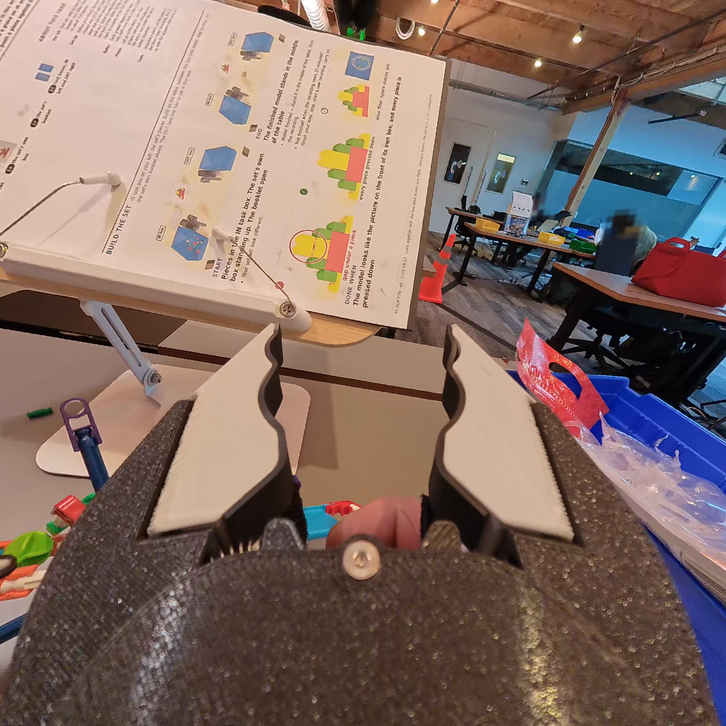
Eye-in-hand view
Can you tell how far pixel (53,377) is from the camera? Approx. 35.8 centimetres.
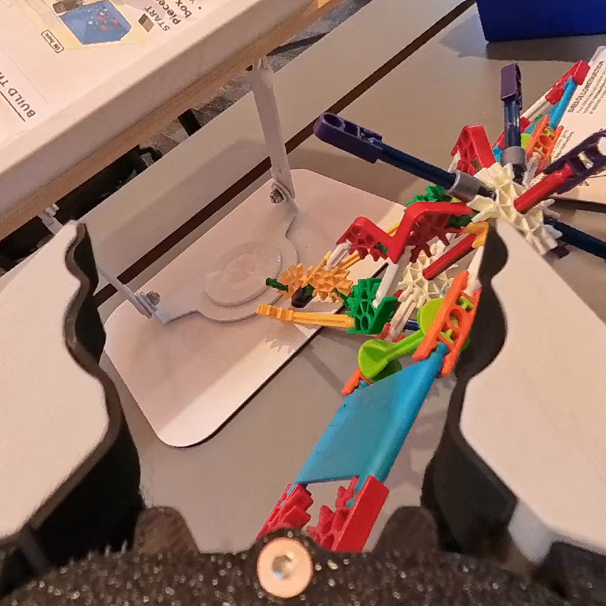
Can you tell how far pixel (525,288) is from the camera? Approx. 10.0 centimetres.
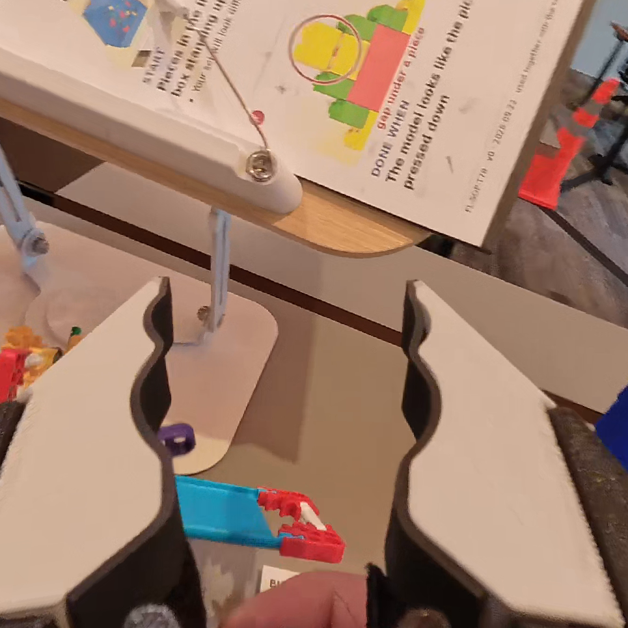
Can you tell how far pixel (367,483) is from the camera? Approx. 31.8 centimetres.
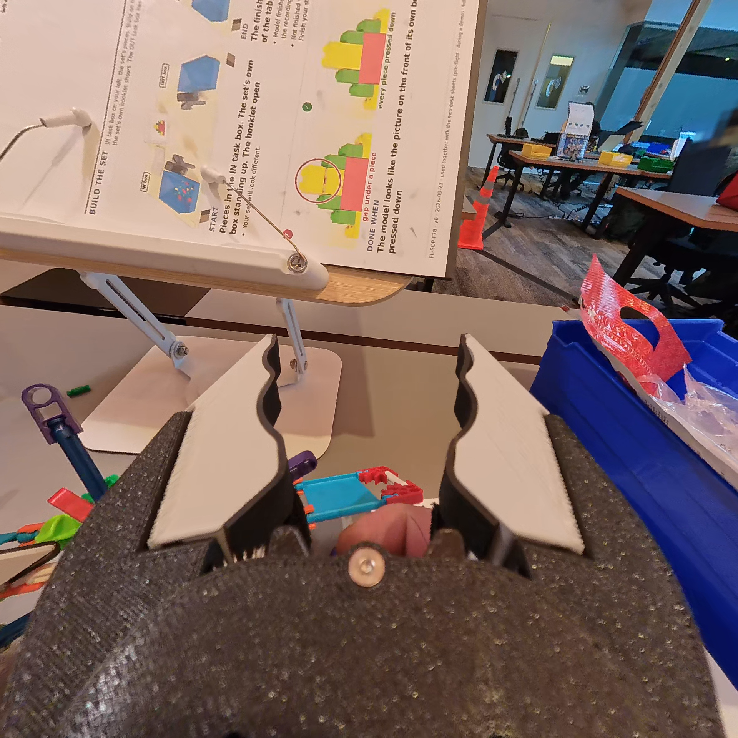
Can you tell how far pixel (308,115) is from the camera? Approx. 20.2 centimetres.
